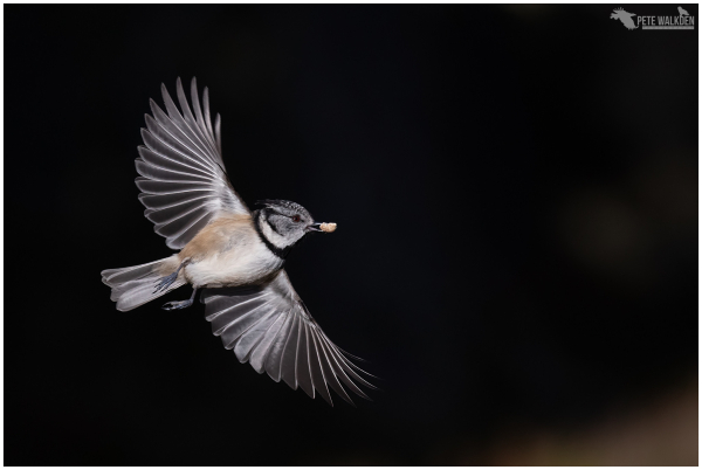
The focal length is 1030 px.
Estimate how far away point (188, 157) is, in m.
0.51
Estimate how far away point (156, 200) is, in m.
0.50
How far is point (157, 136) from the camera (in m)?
0.50
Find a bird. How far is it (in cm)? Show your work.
Pixel: (228, 253)
Edge pixels: (146, 115), (331, 405)
Span in the image = sqrt((331 - 146)^2 + (405 - 115)^2) = 344 px
Real span: about 17.0 cm
Depth = focal length * real span / span in the image = 1030 * 17.0 / 344 = 50.9 cm
